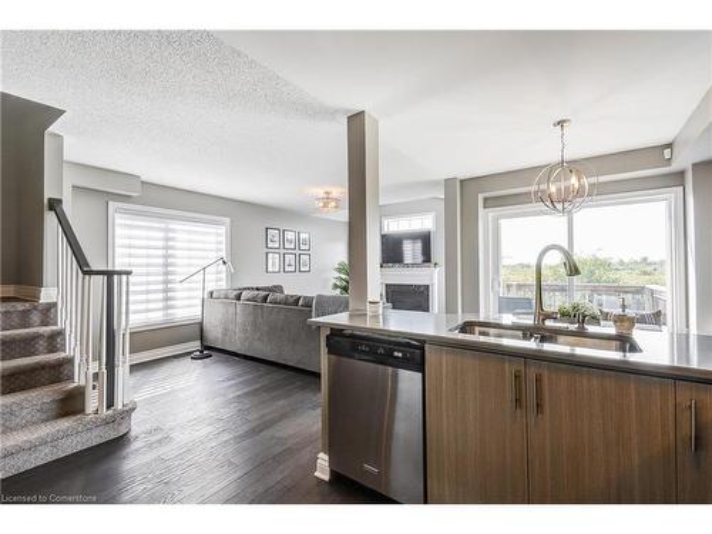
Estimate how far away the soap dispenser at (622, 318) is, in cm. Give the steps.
Edges: (623, 297), (618, 334)
Actual size ~ 17.5 cm
Size in pixels = sqrt((623 - 618)**2 + (334 - 297)**2) = 37 px
Focal length ~ 330 px
Distance from the camera = focal length * actual size / size in pixels = 330 * 17.5 / 37 = 156.1 cm
